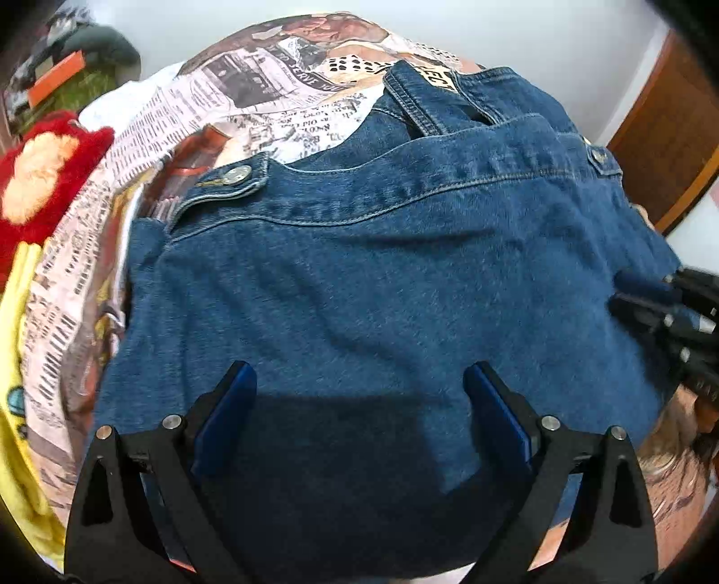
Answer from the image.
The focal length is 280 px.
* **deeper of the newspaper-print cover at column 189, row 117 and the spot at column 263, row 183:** newspaper-print cover at column 189, row 117
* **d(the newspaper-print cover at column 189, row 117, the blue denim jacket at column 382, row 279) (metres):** 0.312
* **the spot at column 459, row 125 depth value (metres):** 0.154
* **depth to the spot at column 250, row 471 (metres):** 0.094
